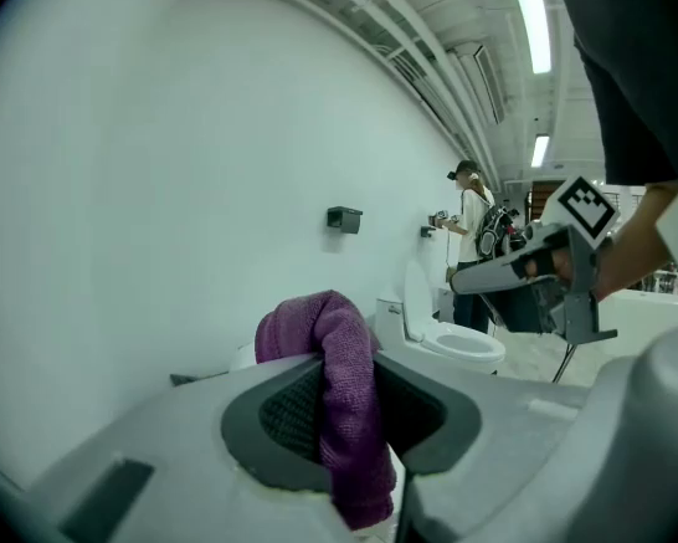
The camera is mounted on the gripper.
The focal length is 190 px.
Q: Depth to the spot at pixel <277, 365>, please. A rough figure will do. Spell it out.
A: Nine centimetres.
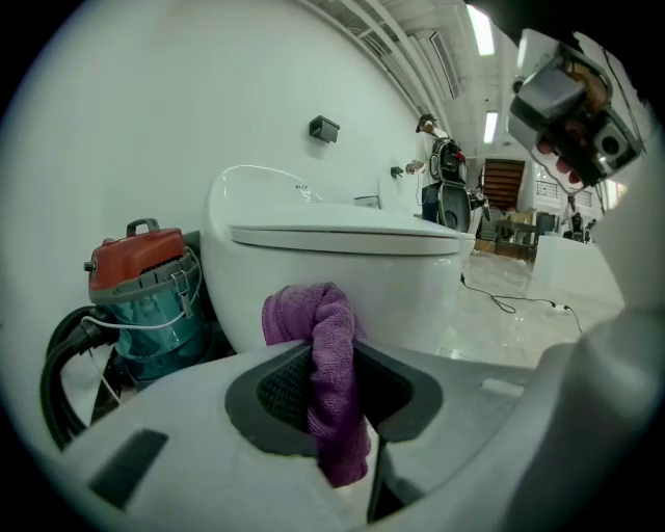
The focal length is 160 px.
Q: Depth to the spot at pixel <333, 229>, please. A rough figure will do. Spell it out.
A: Thirteen centimetres.
